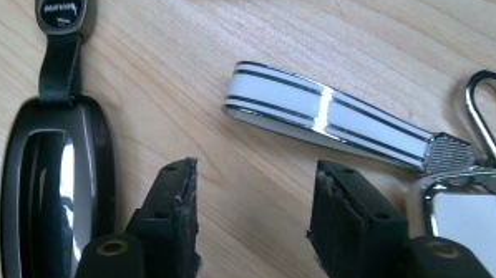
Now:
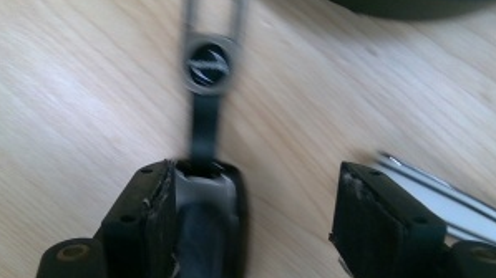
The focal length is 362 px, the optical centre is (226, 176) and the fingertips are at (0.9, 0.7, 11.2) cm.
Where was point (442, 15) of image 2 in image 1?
out of view
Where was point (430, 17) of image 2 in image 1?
out of view
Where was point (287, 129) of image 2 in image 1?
[151, 66]
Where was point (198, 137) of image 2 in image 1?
[47, 73]
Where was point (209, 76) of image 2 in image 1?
[64, 18]
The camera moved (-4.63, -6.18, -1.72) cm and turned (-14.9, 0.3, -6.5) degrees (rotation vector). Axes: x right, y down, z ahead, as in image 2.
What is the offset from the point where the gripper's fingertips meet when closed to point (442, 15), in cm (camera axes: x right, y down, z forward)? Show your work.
Same point in image 1: out of view, so can't triangulate
Depth: about 12.1 cm
Right of the camera = (x - centre x) * depth / focal length = (442 - 226) * 12.1 / 362 = 7.2 cm
Down from the camera = (y - centre y) * depth / focal length = (15 - 176) * 12.1 / 362 = -5.4 cm
Offset = (right, down, depth) - fingertips = (7.2, -5.4, 12.1) - (0.9, 0.7, 11.2) = (6.3, -6.1, 0.9) cm
If I closed now, would that point be between the fingertips? no
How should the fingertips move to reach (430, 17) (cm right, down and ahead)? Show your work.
Same point in image 1: out of view, so can't triangulate
Depth: about 12.5 cm
Right of the camera = (x - centre x) * depth / focal length = (430 - 226) * 12.5 / 362 = 7.0 cm
Down from the camera = (y - centre y) * depth / focal length = (17 - 176) * 12.5 / 362 = -5.5 cm
Offset = (right, down, depth) - fingertips = (7.0, -5.5, 12.5) - (0.9, 0.7, 11.2) = (6.1, -6.2, 1.3) cm
If I closed now, would that point be between the fingertips? no
